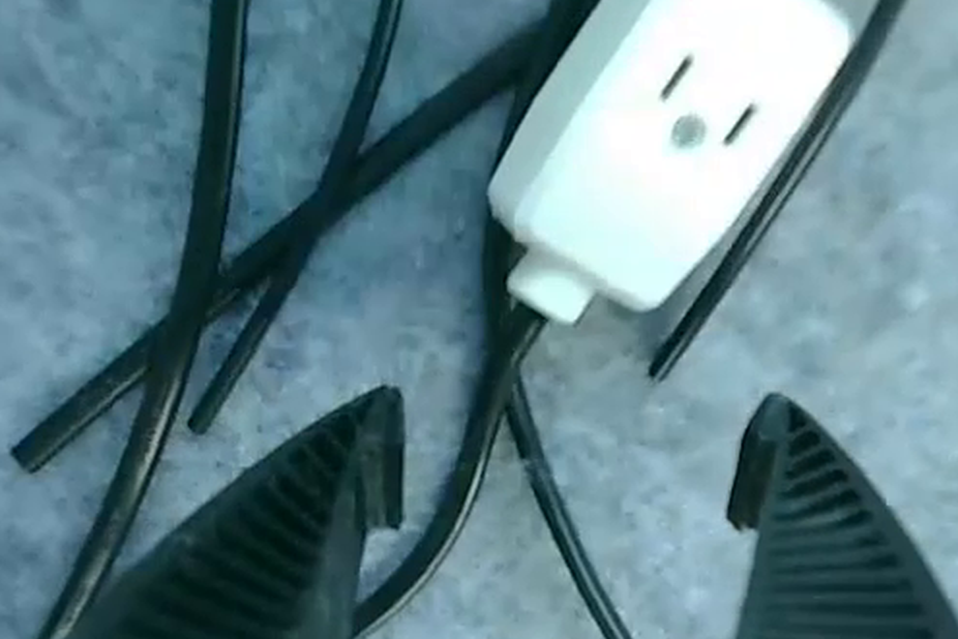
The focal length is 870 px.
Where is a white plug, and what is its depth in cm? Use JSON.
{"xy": [709, 53], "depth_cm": 11.1}
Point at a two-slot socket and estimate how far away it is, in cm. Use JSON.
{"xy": [688, 130], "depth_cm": 11.4}
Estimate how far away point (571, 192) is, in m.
0.113
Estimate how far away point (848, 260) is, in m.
0.141
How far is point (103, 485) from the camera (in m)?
0.137
